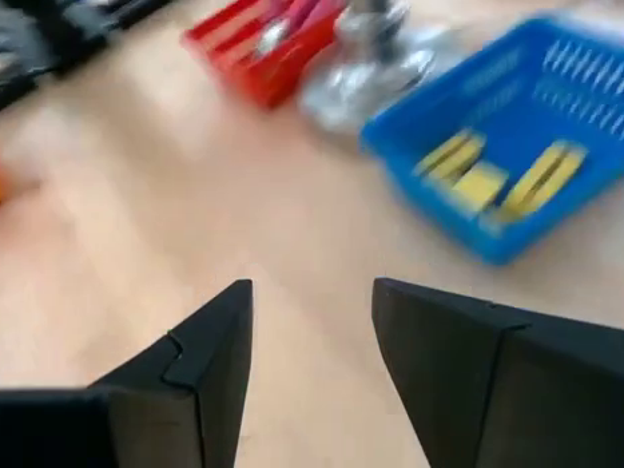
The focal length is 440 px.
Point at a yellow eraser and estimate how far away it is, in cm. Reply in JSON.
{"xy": [476, 189], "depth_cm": 25.9}
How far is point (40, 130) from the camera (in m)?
0.502
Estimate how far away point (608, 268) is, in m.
0.237
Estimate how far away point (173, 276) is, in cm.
32.0
